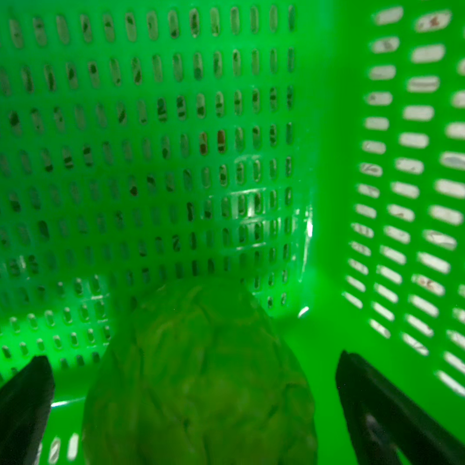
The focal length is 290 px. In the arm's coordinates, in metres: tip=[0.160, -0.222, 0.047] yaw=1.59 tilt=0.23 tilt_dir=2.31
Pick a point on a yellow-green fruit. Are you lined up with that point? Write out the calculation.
Yellow-green fruit: pixel (199, 395)
Going straight down, the gripper lands at: (179, 307)
Error right in the picture ≈ -0.003 m
Error up in the picture ≈ 0.015 m, after correcting for the viewing angle (in raw pixels, the point is below the landing spot)
Picture right, in the arm's axes = (cos(yaw), sin(yaw)) = (cos(1.59), sin(1.59)) = (-0.019, 1.000)
Picture up, in the arm's axes = (-sin(yaw), cos(yaw)) = (-1.000, -0.019)
Move = error right * picture right + error up * picture up = -0.003 * (-0.019, 1.000) + 0.015 * (-1.000, -0.019) = (-0.015, -0.003) m
Goal = tip + move = (0.160, -0.222) + (-0.015, -0.003) = (0.145, -0.225) m
Distance to move = sqrt((-0.015)^2 + (-0.003)^2) = 0.015 m
Lined up (within 0.02 m)? 0.015 < 0.02, so yes
